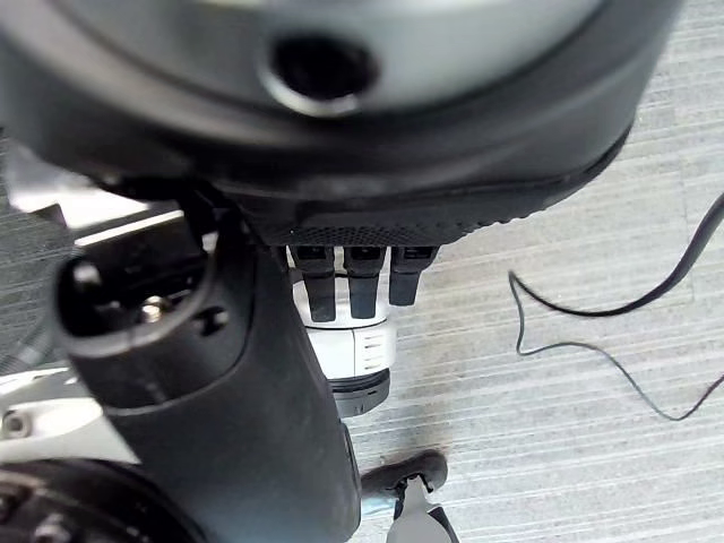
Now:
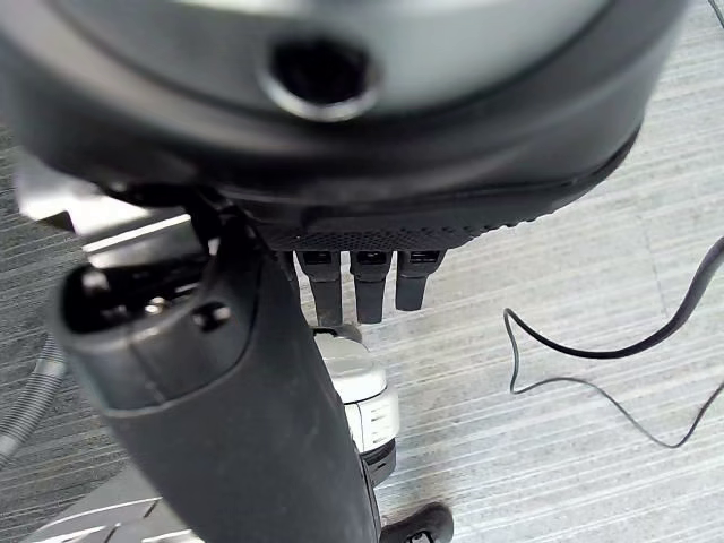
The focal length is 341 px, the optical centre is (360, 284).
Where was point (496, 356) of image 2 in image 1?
[509, 317]
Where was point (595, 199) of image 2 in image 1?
[638, 160]
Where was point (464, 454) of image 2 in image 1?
[465, 407]
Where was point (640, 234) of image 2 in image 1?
[680, 203]
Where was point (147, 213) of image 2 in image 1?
moved
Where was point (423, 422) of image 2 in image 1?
[429, 374]
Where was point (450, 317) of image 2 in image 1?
[468, 273]
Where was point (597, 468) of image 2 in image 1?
[595, 434]
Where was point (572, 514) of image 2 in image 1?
[564, 473]
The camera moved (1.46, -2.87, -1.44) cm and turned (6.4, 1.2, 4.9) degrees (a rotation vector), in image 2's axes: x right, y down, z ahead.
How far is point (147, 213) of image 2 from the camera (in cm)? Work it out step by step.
In image 1: it moved, so can't triangulate
Estimated depth ≈ 5.4 cm
